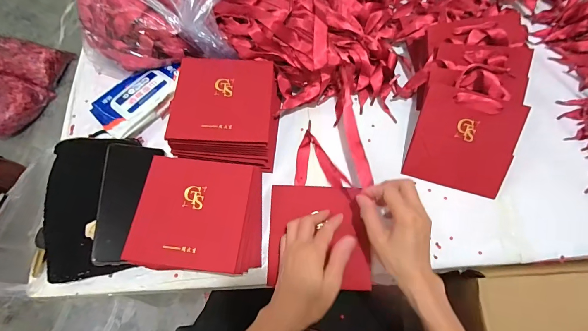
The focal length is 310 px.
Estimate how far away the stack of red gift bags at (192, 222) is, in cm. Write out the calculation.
Endpoints: (126, 237), (261, 237)
Actual size ≈ 18.4 cm
Size in the image = 261 - 126 = 135 px
Distance from the camera = focal length · actual size / size in the image = 310 · 18.4 / 135 = 42.3 cm
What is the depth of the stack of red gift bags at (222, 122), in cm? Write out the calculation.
Endpoints: (166, 124), (278, 124)
Actual size ≈ 16.8 cm
Size in the image = 278 - 166 = 112 px
Distance from the camera = focal length · actual size / size in the image = 310 · 16.8 / 112 = 46.5 cm
